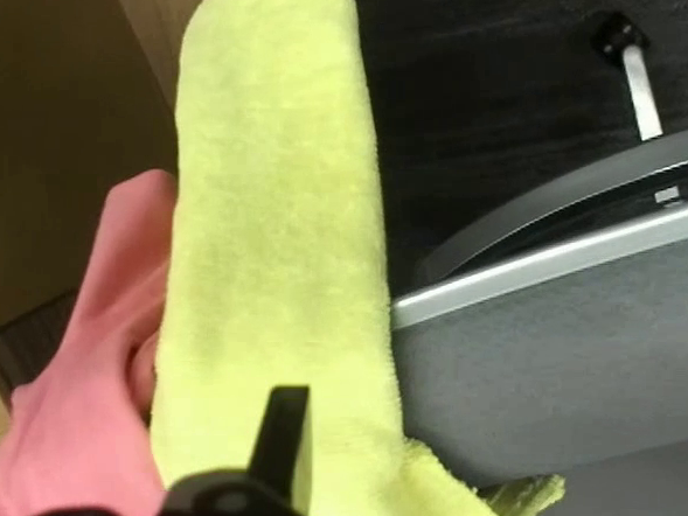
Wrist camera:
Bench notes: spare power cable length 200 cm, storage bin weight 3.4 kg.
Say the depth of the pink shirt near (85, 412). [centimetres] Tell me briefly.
Looks like 26.9 cm.
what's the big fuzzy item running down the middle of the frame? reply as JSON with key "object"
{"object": "towel"}
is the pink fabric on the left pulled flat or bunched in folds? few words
Bunched in folds
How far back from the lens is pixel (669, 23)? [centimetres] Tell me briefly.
About 120.0 cm from the camera.
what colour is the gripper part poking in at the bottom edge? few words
Black
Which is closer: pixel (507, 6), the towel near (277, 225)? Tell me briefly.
Should be the towel near (277, 225).
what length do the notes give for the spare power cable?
The spare power cable is listed as 200 cm long.
